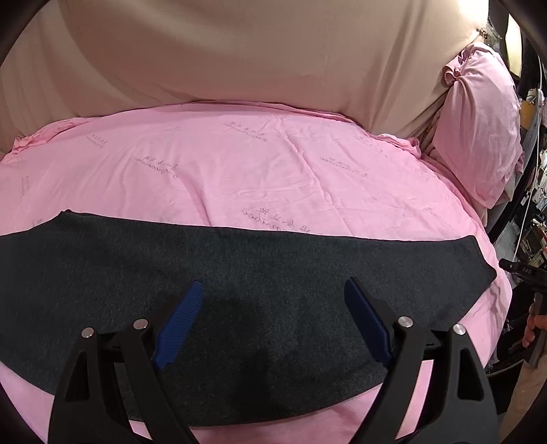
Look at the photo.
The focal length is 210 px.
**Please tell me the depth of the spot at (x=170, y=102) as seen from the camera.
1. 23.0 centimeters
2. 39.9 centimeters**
2

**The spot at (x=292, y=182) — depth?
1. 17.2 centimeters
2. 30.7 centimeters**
2

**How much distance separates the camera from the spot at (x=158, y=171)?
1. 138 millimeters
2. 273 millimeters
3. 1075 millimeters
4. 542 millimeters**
2

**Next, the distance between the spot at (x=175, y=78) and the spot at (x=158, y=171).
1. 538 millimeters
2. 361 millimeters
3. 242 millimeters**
3

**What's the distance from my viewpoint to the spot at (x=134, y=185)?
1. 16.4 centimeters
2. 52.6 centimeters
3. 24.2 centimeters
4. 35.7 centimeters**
3

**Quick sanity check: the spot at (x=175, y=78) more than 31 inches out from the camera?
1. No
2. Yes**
1

